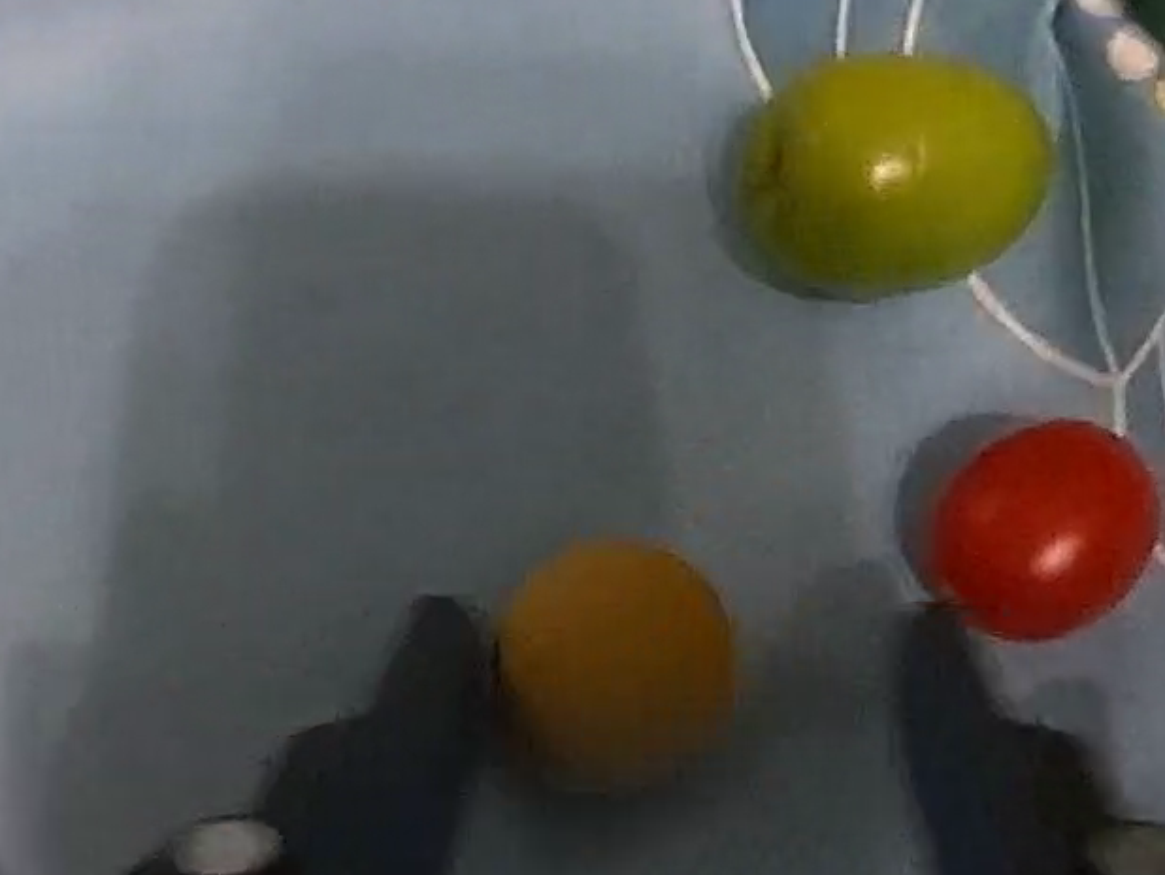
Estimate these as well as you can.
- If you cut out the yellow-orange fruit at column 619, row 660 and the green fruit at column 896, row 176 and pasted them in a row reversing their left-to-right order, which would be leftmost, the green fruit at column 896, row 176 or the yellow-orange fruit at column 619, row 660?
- the green fruit
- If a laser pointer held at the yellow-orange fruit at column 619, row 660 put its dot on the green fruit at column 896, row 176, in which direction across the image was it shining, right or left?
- right
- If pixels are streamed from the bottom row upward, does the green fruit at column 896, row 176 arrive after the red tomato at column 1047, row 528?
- yes
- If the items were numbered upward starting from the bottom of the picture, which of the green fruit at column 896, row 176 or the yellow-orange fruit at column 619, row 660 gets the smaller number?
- the yellow-orange fruit
